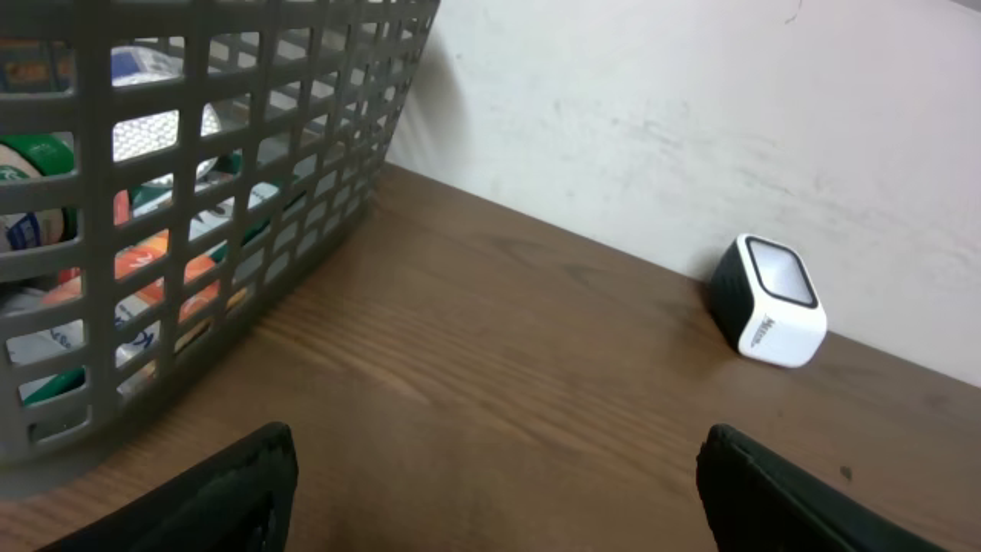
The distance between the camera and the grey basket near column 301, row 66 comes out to 0.222 m.
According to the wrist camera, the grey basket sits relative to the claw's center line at 0.059 m up.
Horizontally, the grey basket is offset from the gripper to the left.
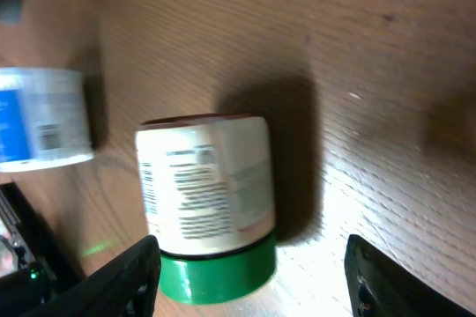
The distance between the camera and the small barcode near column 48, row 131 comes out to 0.244 m.
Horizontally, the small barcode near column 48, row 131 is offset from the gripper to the left.
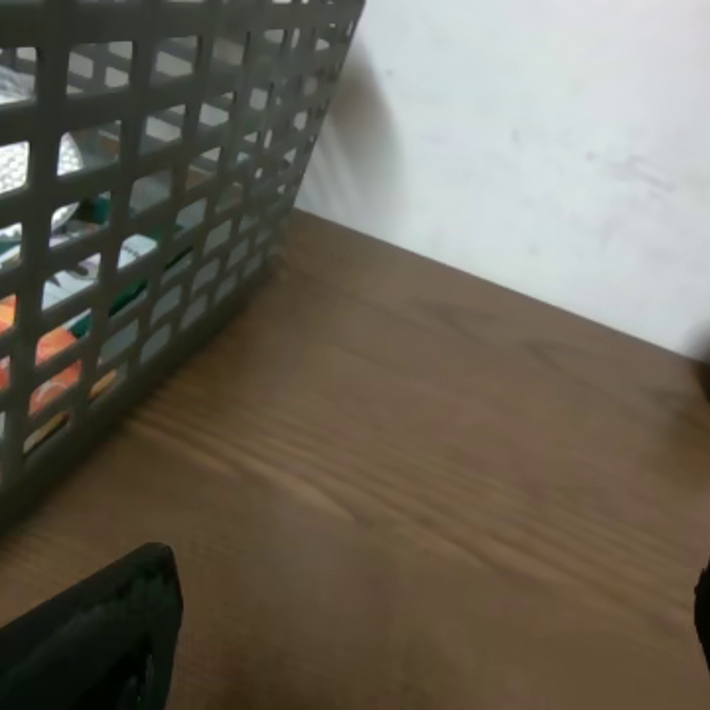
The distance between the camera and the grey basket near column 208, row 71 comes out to 0.236 m.
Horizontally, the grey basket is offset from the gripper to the left.
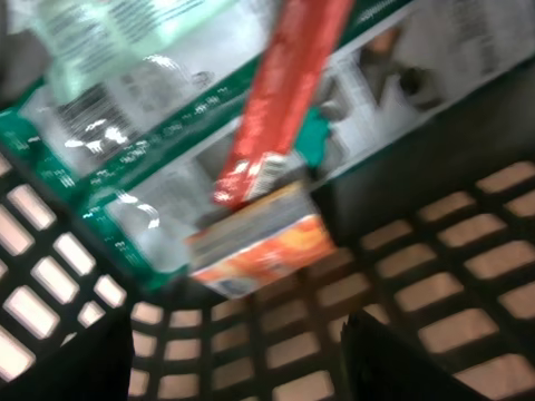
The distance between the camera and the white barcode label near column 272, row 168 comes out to 0.198 m.
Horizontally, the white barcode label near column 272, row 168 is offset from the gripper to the right.
